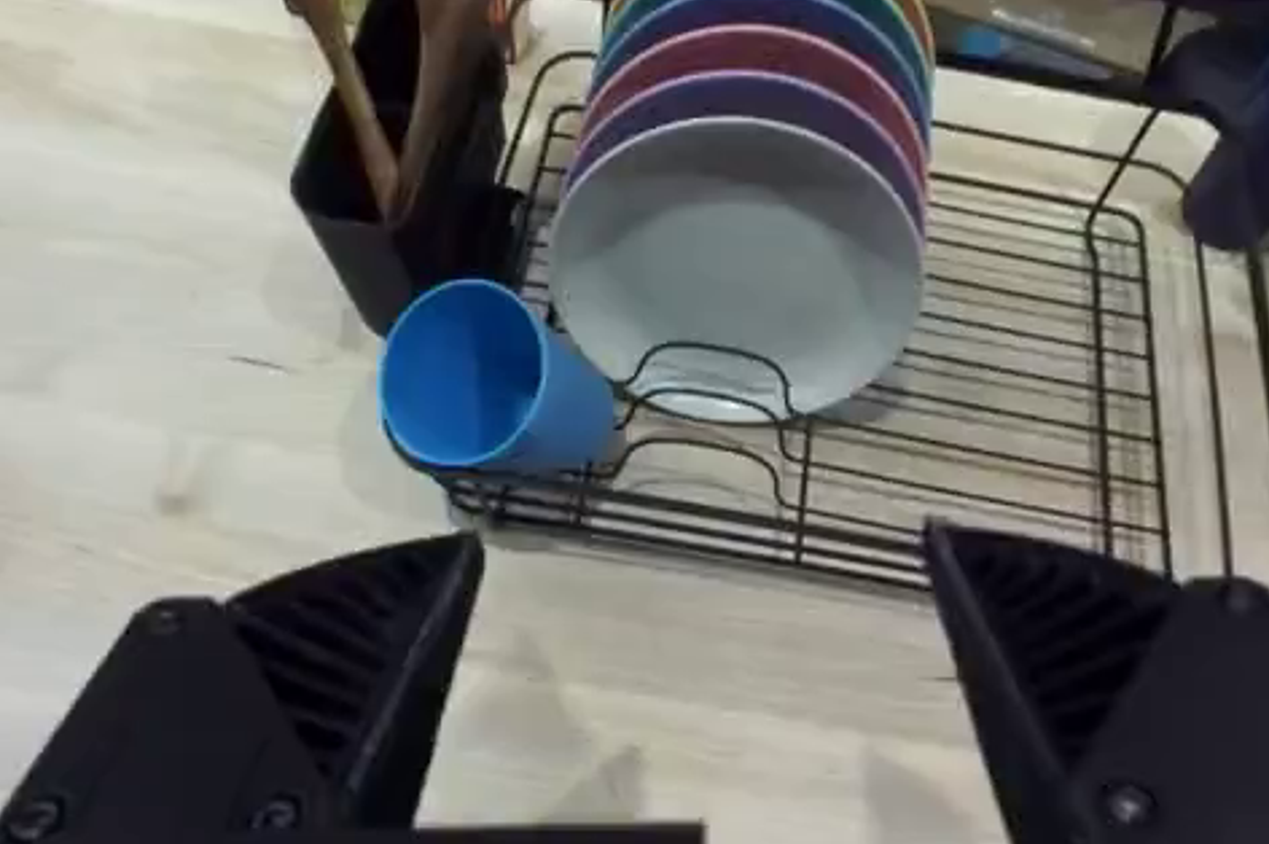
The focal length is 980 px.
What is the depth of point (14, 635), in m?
0.440
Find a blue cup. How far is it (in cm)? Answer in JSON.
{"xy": [496, 396], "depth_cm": 46.3}
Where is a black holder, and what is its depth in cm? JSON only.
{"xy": [442, 245], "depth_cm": 44.8}
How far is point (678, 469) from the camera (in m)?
0.509
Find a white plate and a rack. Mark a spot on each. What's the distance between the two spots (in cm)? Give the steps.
White plate: at (735, 232), depth ~ 45.2 cm
Rack: at (1009, 431), depth ~ 53.8 cm
Offset in the image plane ~ 17.8 cm
Depth offset = 53.8 - 45.2 = 8.6 cm
Straight-line distance = sqrt(offset in the image plane**2 + depth offset**2) = sqrt(17.8**2 + 8.6**2) = 19.8 cm
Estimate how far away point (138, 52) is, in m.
0.594
